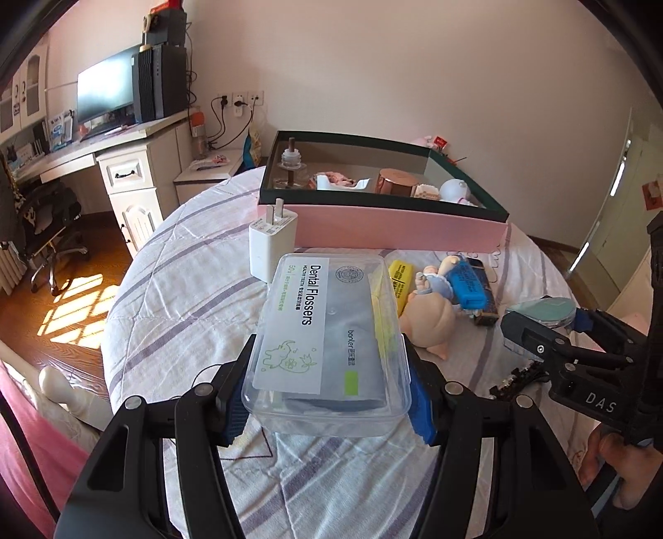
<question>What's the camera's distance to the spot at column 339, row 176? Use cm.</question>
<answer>It's roughly 30.5 centimeters from the lens.</answer>
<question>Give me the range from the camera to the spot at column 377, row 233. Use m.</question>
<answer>Around 0.241 meters.</answer>
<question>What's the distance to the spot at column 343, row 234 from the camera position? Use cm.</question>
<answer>Roughly 23.7 centimeters from the viewpoint.</answer>
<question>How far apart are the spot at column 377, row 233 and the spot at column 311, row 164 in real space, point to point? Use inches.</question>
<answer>About 8.8 inches apart.</answer>
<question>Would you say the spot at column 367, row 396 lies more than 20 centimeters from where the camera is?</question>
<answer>no</answer>
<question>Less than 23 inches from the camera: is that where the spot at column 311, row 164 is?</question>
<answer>yes</answer>
